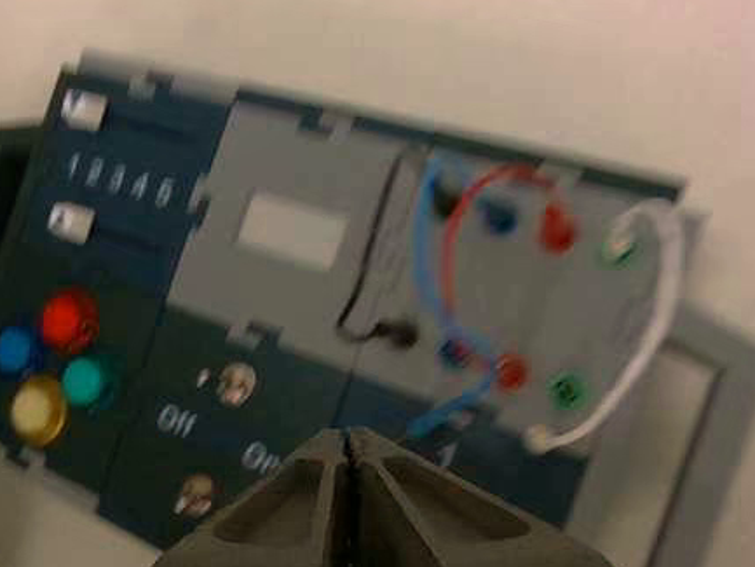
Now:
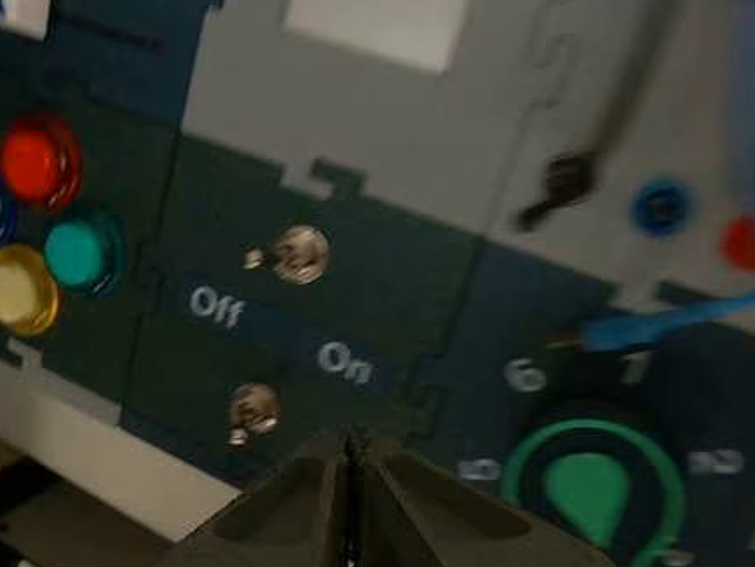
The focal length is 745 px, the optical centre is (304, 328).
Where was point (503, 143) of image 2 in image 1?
[363, 313]
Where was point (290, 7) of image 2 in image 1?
[241, 231]
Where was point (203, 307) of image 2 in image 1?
[168, 419]
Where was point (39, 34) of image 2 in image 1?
[82, 238]
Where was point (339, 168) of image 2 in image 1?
[265, 326]
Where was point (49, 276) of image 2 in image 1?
[62, 398]
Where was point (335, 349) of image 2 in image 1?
[257, 447]
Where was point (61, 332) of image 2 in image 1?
[64, 440]
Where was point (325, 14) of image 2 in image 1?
[261, 235]
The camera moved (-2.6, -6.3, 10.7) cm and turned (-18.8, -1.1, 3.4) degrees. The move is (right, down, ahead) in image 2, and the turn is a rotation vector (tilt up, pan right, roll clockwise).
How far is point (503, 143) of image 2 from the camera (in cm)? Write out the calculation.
Match in image 1: (363, 313)
Lens distortion: small
Without the rotation = (363, 313) rotated by (18.8, 1.1, -3.4) degrees = (373, 53)
Parallax in x = 373 - 503 = -130 px
Pixels from centre = 373 - 304 = 69 px
Depth = (focal length * move right - pixels from centre * move ahead) / parallax = (745 * (-2.6) - 69 * 10.7) / (-130) = (-1937 - 738.3) / (-130) = -2675.3 / (-130) = 20.6 cm
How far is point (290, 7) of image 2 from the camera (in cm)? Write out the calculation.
Match in image 1: (241, 231)
Lens distortion: small
Without the rotation = (241, 231) rotated by (18.8, 1.1, -3.4) degrees = (236, -34)
Parallax in x = 236 - 290 = -54 px
Pixels from centre = 236 - 304 = -68 px
Depth = (focal length * move right - pixels from centre * move ahead) / parallax = (745 * (-2.6) - (-68) * 10.7) / (-54) = (-1937 - (-727.6)) / (-54) = -1209.4 / (-54) = 22.4 cm
